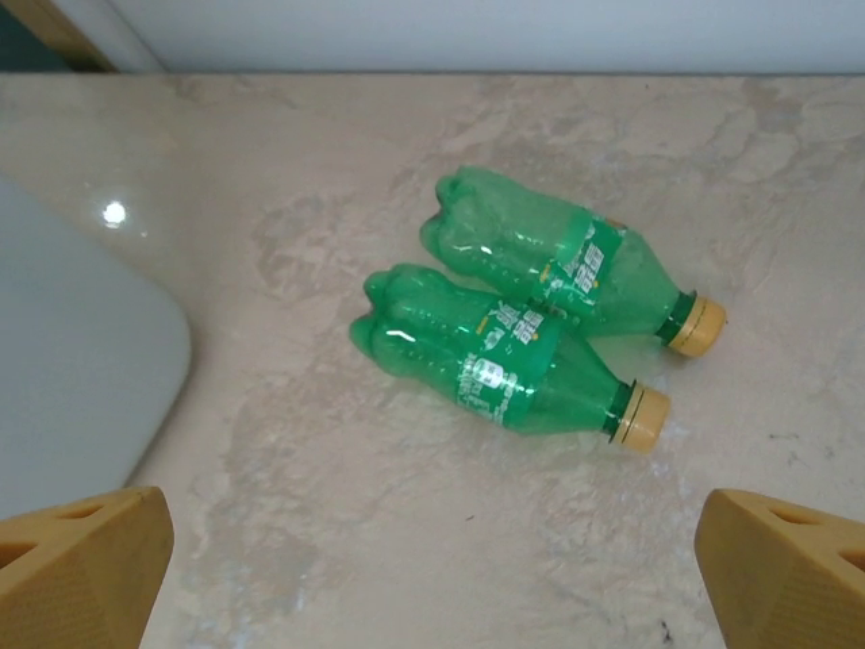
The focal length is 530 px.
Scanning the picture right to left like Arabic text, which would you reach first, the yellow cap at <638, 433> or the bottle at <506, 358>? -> The yellow cap.
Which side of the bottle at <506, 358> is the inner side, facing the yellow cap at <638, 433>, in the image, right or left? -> Right.
